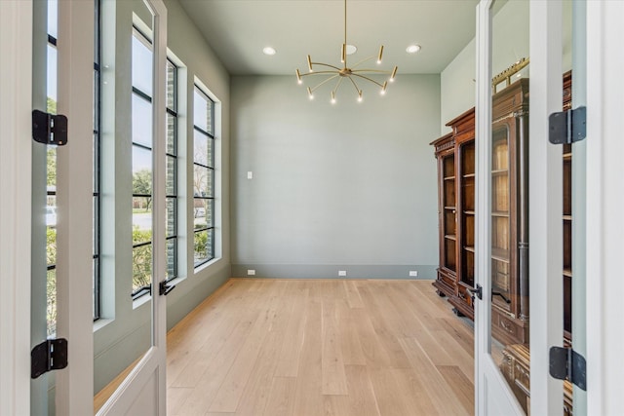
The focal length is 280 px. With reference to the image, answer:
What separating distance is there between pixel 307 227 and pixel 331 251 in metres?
0.57

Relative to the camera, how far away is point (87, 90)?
34.9 inches

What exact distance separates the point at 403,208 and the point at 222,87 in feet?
11.4

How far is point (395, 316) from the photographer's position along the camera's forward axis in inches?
123

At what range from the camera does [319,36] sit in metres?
3.50

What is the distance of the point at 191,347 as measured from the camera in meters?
2.46

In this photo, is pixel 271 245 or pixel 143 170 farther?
pixel 271 245

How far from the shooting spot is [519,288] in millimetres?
1176

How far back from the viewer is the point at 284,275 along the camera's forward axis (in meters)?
4.61

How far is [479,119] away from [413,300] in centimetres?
287

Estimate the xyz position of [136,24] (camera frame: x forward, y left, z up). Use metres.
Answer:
(1.47, 0.93, 0.97)

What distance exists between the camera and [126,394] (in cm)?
108

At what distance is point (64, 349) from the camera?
80 centimetres

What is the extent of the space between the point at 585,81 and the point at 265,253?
433 centimetres

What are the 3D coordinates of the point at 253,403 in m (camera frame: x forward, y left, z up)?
(1.75, 0.37, -1.24)

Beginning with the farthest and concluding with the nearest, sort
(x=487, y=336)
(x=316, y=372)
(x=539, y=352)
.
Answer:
(x=316, y=372), (x=487, y=336), (x=539, y=352)

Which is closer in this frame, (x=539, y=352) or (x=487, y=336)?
(x=539, y=352)

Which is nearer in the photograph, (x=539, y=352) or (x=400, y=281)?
(x=539, y=352)

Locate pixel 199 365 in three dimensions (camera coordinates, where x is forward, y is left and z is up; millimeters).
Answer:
(2174, 884, -1240)

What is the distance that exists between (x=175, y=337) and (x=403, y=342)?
2.13m

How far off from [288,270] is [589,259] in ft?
13.7

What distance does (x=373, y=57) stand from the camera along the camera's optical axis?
398 centimetres

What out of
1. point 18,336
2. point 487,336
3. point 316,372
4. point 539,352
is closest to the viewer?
point 18,336
